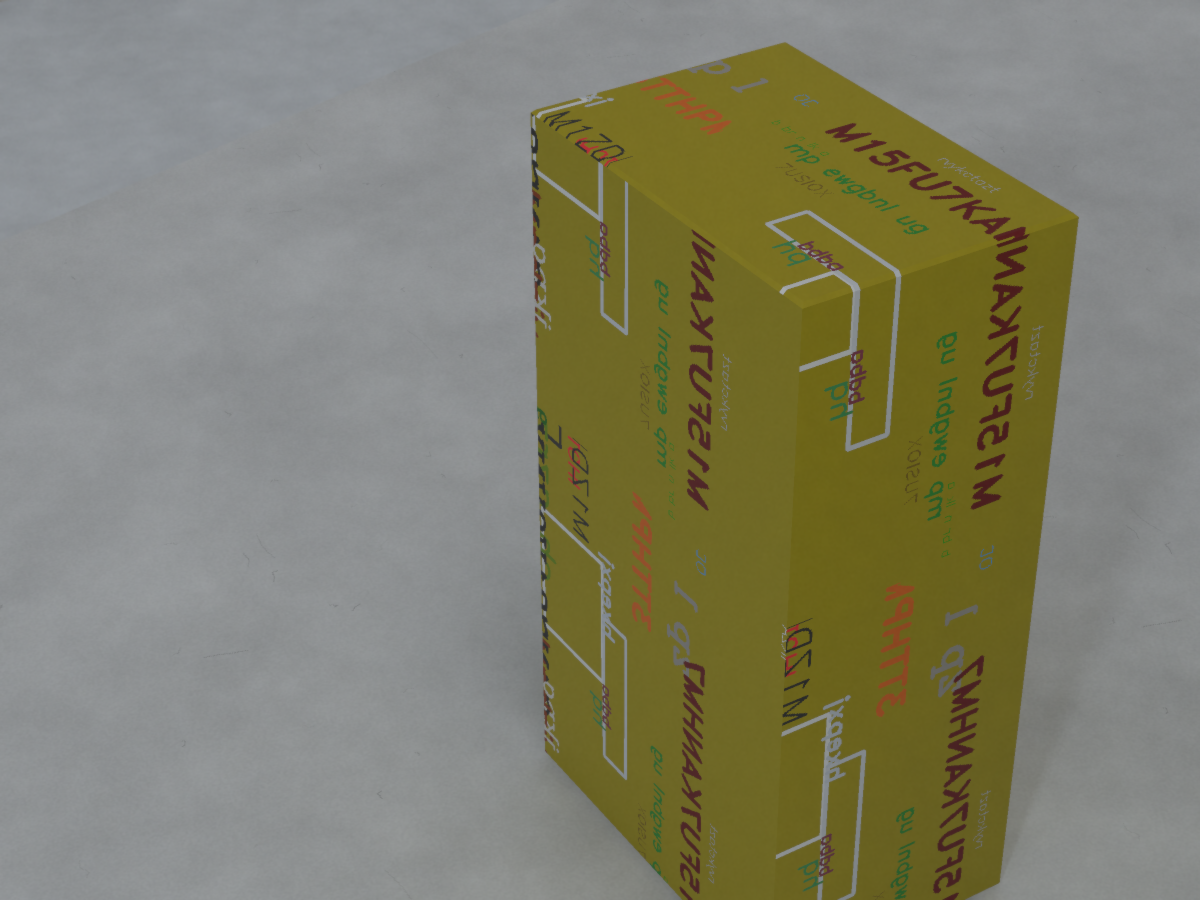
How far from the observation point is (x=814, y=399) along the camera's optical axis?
16.49 inches

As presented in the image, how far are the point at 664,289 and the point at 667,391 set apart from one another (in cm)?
2.2

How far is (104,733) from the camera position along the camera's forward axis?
0.57 meters

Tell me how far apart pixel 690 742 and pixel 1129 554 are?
18.3cm

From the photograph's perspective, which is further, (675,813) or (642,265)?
(675,813)

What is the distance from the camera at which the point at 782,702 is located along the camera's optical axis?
0.45m

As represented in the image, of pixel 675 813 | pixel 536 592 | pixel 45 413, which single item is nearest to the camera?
pixel 675 813

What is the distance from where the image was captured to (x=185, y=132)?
88.21 inches

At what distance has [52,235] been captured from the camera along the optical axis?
2.548ft

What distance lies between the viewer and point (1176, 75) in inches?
34.44

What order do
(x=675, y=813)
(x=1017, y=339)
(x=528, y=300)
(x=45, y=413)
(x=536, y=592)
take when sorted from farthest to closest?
(x=528, y=300) > (x=45, y=413) > (x=536, y=592) > (x=675, y=813) > (x=1017, y=339)

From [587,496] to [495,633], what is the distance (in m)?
0.11

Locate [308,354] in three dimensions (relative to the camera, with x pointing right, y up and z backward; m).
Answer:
(-0.087, 0.028, -0.714)

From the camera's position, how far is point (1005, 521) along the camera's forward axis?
1.524ft

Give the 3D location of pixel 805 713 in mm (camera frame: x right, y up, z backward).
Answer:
(39, -51, -459)

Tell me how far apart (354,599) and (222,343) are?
13.7 cm

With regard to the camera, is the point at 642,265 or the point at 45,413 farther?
the point at 45,413

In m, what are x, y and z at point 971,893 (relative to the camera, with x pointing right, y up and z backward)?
(0.081, -0.096, -0.520)

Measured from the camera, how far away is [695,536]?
46.5 cm

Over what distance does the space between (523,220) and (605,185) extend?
0.33 m

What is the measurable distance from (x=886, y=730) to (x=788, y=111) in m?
0.12

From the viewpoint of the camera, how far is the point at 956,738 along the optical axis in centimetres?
49.0

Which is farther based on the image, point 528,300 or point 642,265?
point 528,300
